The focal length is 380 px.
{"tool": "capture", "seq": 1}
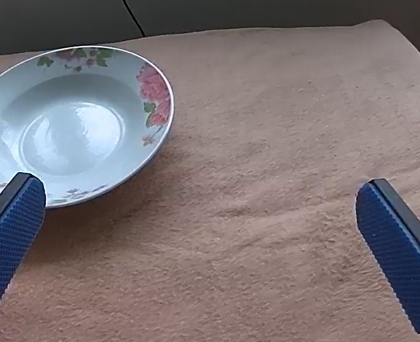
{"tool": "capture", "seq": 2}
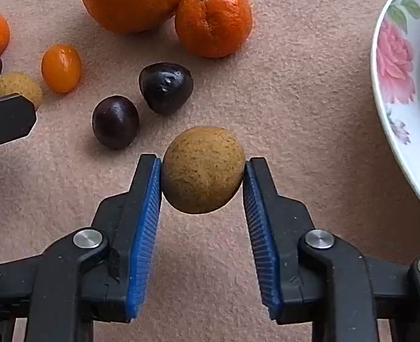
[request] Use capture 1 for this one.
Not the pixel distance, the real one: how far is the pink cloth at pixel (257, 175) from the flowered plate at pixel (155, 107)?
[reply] Just about 3.7 inches.
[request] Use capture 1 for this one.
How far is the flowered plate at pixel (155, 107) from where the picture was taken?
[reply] Roughly 11.3 inches from the viewpoint.
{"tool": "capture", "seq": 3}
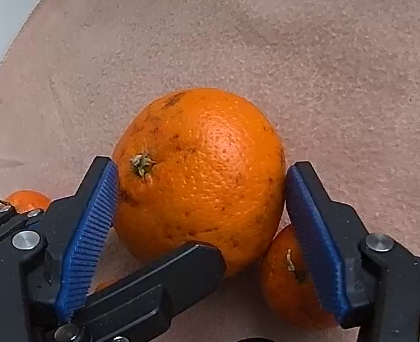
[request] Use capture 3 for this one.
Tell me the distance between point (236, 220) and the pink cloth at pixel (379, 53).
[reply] 3.7 inches
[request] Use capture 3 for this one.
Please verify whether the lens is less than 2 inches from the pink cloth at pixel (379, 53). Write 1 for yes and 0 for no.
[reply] 0
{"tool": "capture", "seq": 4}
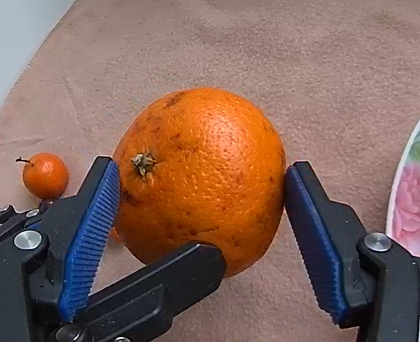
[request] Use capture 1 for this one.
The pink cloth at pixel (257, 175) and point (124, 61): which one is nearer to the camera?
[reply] The pink cloth at pixel (257, 175) is nearer.
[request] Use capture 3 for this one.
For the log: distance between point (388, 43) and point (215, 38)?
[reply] 3.5 inches
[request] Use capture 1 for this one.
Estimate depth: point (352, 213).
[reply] Looks like 9.8 inches.
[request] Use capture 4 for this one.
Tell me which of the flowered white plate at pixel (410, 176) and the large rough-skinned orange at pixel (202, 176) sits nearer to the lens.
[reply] That would be the large rough-skinned orange.
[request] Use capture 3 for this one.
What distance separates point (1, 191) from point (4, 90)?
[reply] That's roughly 3.4 inches.
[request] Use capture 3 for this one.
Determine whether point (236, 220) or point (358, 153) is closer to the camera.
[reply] It looks like point (236, 220) is nearer.
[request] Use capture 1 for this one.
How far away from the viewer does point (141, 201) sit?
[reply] Estimated at 10.2 inches.
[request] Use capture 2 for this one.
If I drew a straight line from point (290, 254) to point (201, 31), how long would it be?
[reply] Approximately 5.0 inches.
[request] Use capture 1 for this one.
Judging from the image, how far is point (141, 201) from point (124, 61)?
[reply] Roughly 5.3 inches.
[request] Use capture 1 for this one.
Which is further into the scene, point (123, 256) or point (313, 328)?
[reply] Point (123, 256), it's more distant.
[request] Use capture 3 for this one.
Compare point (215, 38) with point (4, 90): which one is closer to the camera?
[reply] Point (215, 38) is the nearer one.
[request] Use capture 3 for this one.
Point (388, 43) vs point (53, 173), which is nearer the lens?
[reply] Point (388, 43) is closest.
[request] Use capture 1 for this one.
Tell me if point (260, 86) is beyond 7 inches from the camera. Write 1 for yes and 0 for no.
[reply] 1
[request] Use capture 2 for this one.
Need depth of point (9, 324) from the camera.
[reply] Roughly 2.9 inches.
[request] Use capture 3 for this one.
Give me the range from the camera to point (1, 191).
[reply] Its depth is about 9.4 inches.
